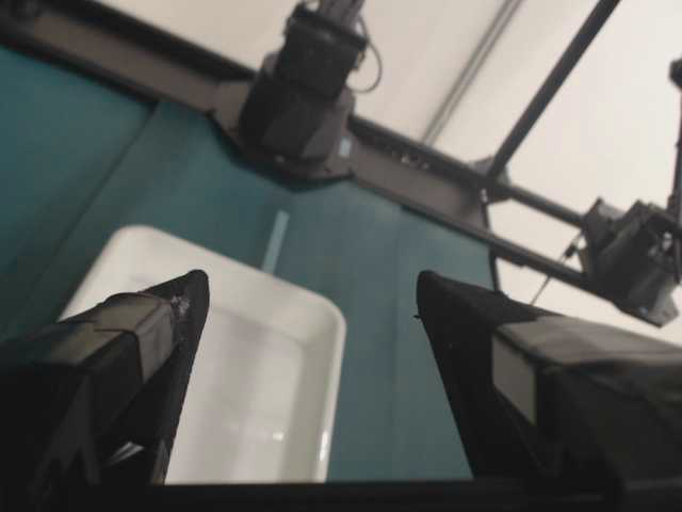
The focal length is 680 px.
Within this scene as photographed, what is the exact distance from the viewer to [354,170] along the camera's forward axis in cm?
87.4

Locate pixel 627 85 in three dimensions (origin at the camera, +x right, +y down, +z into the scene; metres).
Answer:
(0.612, -0.341, 1.386)

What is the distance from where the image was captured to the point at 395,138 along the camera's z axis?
0.97m

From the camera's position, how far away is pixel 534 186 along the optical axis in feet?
4.94

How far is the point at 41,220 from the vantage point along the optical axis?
0.59 metres

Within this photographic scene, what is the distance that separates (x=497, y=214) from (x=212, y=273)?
0.56 meters

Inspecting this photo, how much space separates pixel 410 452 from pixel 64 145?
1.473 ft

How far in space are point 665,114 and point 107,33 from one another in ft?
3.70

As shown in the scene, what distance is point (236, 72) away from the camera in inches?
35.66

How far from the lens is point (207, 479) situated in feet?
1.57

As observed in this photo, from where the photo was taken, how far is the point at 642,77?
137.4 cm

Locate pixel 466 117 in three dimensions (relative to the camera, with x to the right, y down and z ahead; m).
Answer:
(0.293, -0.286, 1.446)

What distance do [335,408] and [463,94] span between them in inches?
40.68

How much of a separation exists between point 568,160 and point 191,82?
927 mm

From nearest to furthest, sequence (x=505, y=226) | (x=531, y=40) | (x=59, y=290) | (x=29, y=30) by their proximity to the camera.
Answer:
(x=59, y=290) → (x=29, y=30) → (x=505, y=226) → (x=531, y=40)

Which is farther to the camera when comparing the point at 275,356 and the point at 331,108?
the point at 331,108

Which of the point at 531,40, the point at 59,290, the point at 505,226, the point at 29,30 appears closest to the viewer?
the point at 59,290

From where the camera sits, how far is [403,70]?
55.16 inches

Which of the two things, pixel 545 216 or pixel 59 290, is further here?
pixel 545 216

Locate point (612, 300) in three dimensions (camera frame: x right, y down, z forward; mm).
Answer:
(385, 66, 919)

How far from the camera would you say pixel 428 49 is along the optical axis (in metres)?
1.38

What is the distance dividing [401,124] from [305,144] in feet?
2.30
